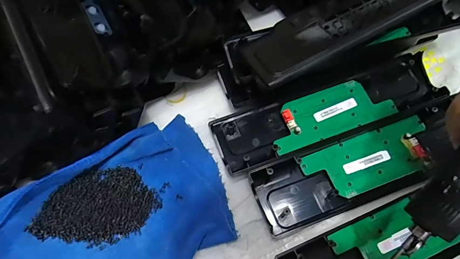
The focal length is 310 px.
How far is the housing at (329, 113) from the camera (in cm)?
32.4
